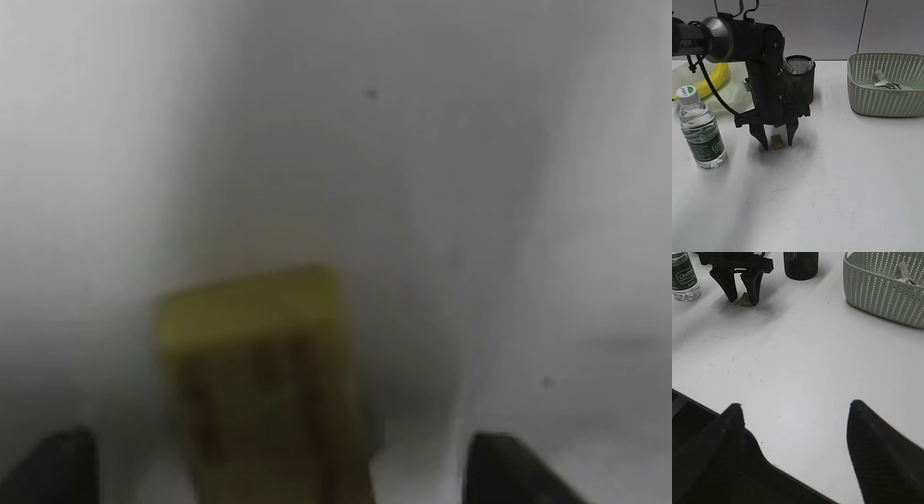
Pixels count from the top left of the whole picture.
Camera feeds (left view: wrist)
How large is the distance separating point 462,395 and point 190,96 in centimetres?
5.4

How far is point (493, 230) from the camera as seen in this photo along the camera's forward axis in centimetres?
12.0

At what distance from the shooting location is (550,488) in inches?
4.08

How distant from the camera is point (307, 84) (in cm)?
10.9

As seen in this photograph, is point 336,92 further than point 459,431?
No

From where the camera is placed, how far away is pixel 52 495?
0.098 meters

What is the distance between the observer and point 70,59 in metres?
0.104

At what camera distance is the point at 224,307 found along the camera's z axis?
0.113m

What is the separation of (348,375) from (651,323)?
42 mm

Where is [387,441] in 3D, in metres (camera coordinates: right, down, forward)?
(0.007, 0.025, 0.132)

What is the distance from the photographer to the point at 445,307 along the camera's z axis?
124 millimetres

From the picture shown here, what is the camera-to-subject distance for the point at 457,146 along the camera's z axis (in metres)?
0.115

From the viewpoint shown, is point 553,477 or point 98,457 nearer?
point 553,477

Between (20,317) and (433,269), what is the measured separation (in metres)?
0.051

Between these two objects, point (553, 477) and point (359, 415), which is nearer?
point (553, 477)

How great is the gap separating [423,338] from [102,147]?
0.154ft

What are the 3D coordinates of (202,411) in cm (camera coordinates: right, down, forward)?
(-1.5, 1.8, 11.2)
